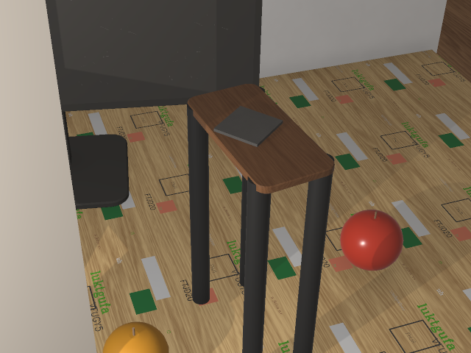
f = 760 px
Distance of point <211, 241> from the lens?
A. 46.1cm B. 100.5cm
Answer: B.
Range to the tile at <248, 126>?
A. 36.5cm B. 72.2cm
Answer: B.
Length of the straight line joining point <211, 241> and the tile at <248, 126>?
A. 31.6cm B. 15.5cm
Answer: A.
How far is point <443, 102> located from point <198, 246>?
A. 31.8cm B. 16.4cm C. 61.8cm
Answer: C.
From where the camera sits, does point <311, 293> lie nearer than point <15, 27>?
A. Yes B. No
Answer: B.
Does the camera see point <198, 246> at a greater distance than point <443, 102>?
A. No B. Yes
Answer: A.
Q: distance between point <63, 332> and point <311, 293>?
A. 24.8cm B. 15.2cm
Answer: A.
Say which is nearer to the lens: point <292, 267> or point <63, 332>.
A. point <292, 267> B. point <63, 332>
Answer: B.
